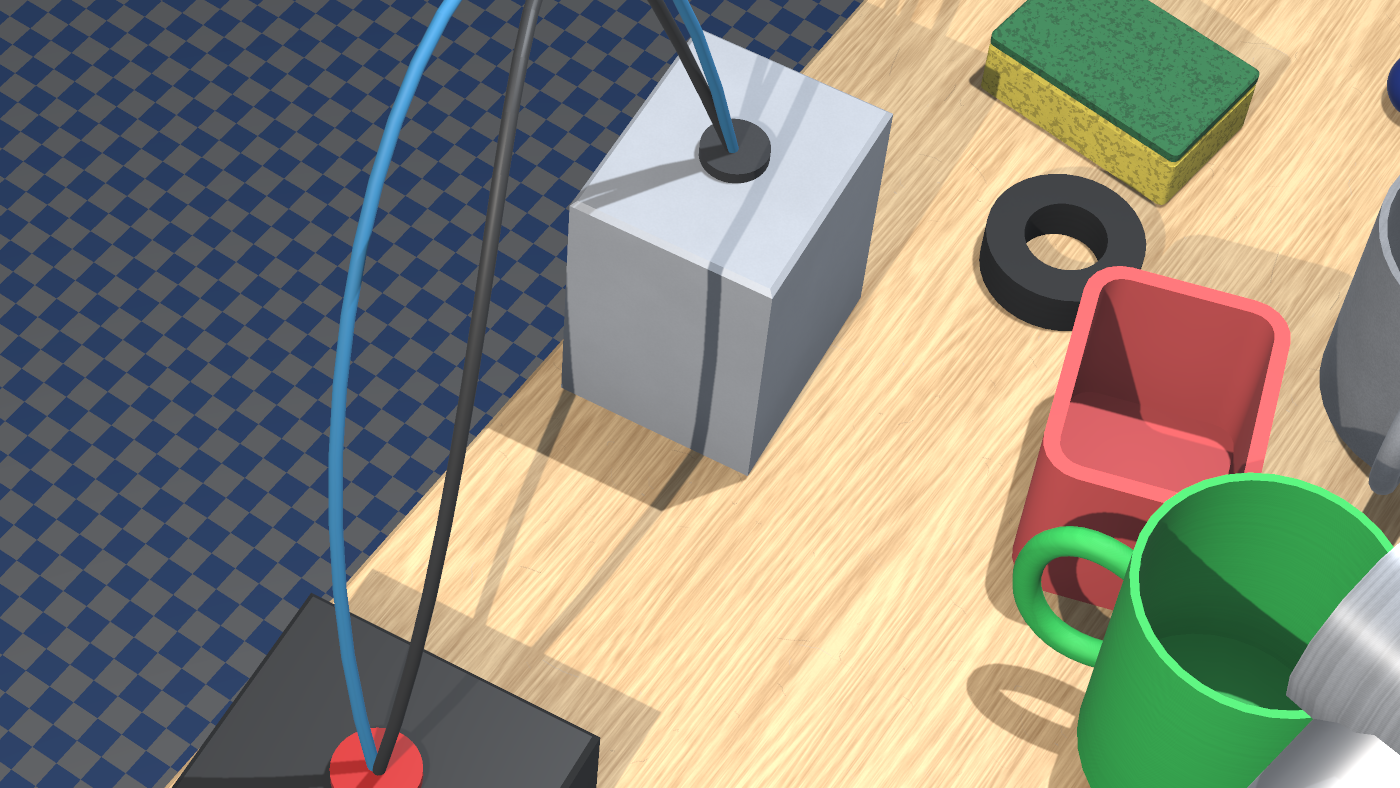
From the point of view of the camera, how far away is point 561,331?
2.169 m

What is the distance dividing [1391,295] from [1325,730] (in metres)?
0.411

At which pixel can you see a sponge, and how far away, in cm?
(1121,86), 120.2 cm

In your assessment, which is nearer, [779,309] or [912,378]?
[779,309]

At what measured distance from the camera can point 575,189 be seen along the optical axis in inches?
88.28

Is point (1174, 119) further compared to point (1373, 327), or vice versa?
point (1174, 119)

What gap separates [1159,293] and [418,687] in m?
0.300

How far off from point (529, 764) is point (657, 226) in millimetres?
188

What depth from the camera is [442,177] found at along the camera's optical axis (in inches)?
88.22

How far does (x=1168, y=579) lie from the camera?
1.057m

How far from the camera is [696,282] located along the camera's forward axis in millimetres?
1050

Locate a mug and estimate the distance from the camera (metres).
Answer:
(1215, 614), 1.085 metres

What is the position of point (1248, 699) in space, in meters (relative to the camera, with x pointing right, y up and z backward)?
(0.192, -0.107, -1.082)

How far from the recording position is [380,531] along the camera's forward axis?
206.5cm

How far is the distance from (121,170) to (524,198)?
290mm

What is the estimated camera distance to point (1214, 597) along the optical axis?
1.076m

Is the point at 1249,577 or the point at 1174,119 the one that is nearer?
the point at 1249,577

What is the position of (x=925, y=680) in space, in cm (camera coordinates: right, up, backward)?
(7.9, -10.0, -108.3)

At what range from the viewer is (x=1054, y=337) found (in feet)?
3.845
